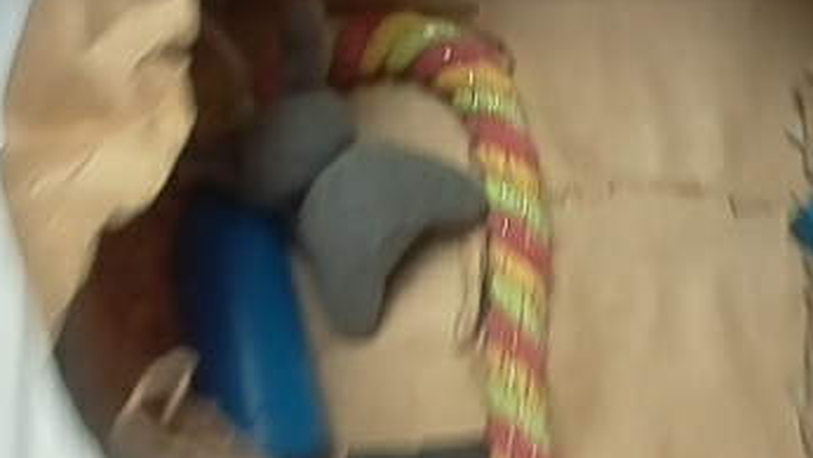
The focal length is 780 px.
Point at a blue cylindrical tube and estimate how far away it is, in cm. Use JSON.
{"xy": [240, 315], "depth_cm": 20.7}
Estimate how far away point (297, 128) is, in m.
0.203
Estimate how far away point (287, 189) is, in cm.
20.5
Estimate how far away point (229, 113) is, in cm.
20.6
